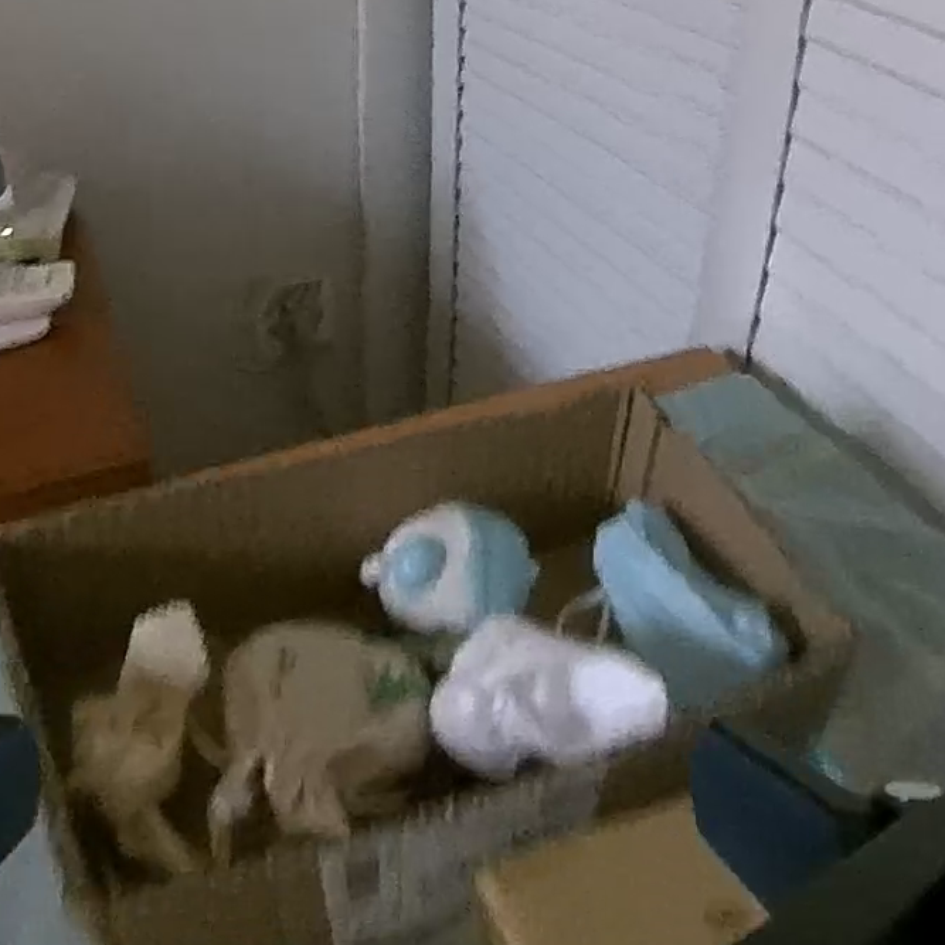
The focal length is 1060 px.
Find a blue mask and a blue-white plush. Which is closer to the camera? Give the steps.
Blue mask: at (677, 605), depth ≈ 29.0 cm
Blue-white plush: at (451, 570), depth ≈ 32.2 cm
Comparison: 29.0 < 32.2
Answer: blue mask
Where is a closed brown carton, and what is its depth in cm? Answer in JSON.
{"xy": [621, 903], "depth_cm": 21.6}
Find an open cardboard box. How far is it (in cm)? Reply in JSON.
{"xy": [238, 520], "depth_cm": 32.8}
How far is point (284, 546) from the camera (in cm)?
33.9
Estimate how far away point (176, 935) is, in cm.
22.2
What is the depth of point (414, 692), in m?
0.307
